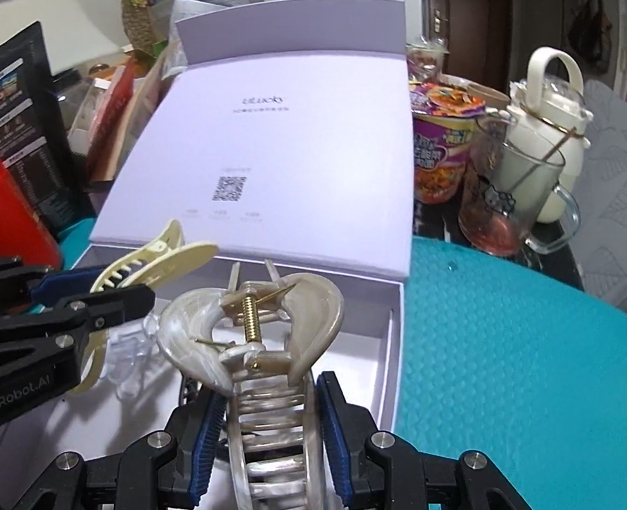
**Question:** what depth is the point at (288, 189) at
A. 18.5 cm
B. 11.2 cm
**Answer:** A

**Question:** Which one is more distant from the lens: the table located at (508, 355) or the point at (198, 436)?
A. the point at (198, 436)
B. the table located at (508, 355)
**Answer:** B

**Question:** If I'm looking through this camera, how far away is the point at (13, 281)?
A. 16.4 cm
B. 25.6 cm
C. 10.5 cm
D. 6.7 cm
**Answer:** C

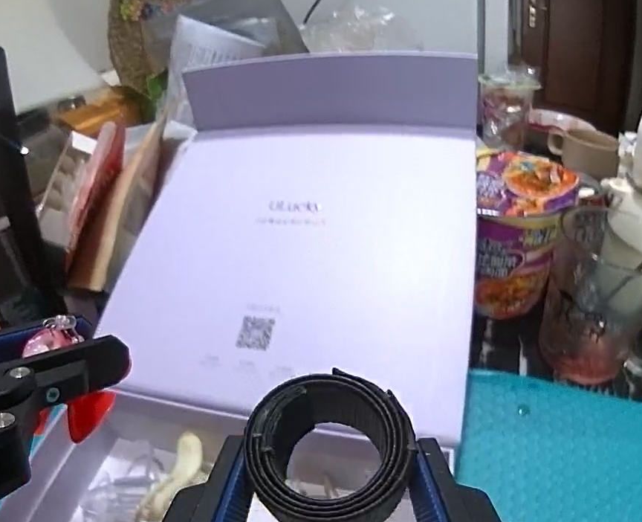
**Question:** what depth is the noodle cup located at (521, 237) at
A. 30.2 cm
B. 46.1 cm
C. 70.3 cm
**Answer:** A

**Question:** Which one is more distant from the lens: the box lid located at (328, 237) or the point at (215, 189)?
A. the box lid located at (328, 237)
B. the point at (215, 189)
**Answer:** B

**Question:** If I'm looking through this camera, how far away is the teal mat located at (602, 490)?
A. 8.1 cm
B. 12.7 cm
C. 5.1 cm
D. 20.0 cm
**Answer:** D

